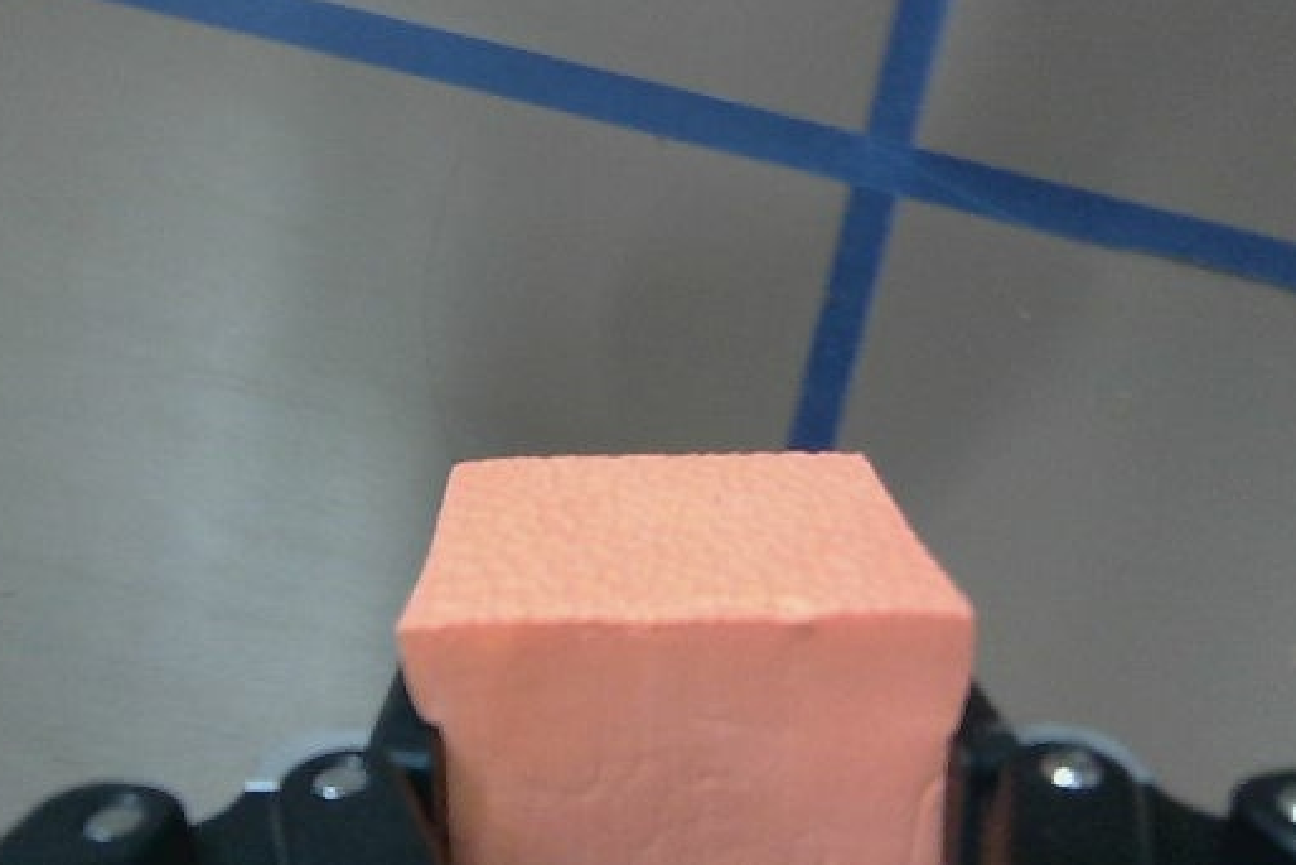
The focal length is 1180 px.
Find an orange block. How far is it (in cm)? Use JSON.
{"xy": [687, 669], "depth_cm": 12.9}
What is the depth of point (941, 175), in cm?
22.8
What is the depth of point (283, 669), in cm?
25.8
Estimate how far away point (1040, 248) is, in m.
0.231
